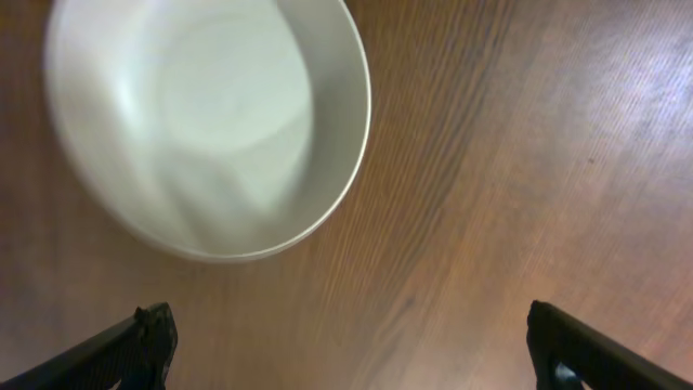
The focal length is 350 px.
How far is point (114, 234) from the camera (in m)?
0.30
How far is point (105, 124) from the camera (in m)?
0.24
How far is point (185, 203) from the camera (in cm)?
26.3
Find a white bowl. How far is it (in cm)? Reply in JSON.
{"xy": [210, 90], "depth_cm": 25.1}
